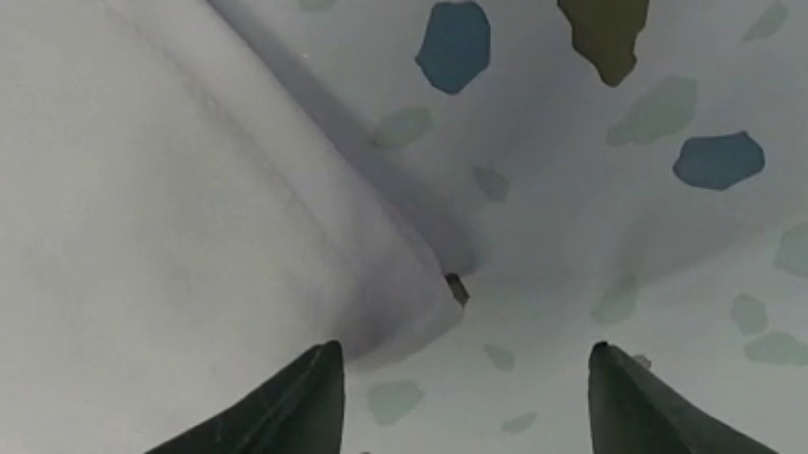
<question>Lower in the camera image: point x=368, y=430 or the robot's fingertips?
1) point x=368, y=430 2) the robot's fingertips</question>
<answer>1) point x=368, y=430</answer>
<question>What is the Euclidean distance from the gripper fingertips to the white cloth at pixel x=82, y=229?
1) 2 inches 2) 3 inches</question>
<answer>2) 3 inches</answer>
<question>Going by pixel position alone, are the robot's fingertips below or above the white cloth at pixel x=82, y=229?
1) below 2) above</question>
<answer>1) below</answer>
